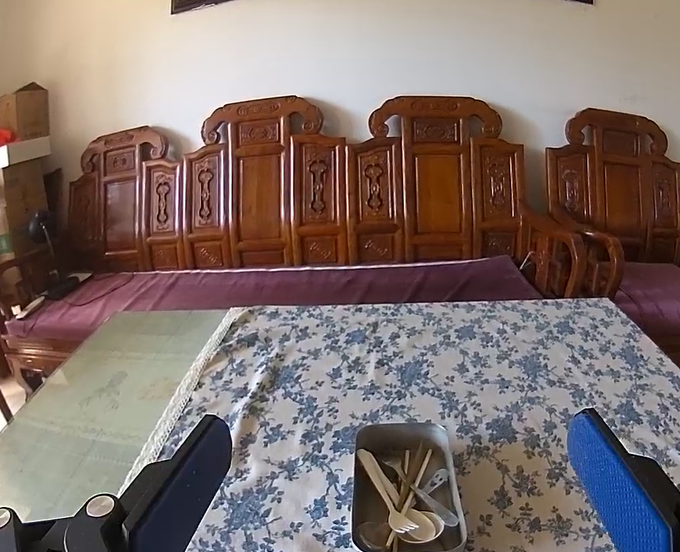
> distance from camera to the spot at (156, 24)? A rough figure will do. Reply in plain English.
Depth: 1.6 m.
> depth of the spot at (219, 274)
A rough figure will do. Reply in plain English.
Depth: 1.6 m.
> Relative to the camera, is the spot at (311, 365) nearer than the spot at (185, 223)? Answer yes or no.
Yes
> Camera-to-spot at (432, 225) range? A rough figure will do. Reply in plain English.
1.6 m.
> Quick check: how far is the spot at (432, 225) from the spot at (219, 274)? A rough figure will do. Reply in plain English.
It comes to 0.9 m.
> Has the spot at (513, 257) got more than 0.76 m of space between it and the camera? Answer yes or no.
Yes
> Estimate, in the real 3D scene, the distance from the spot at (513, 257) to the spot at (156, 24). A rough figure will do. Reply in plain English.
It's about 1.9 m.
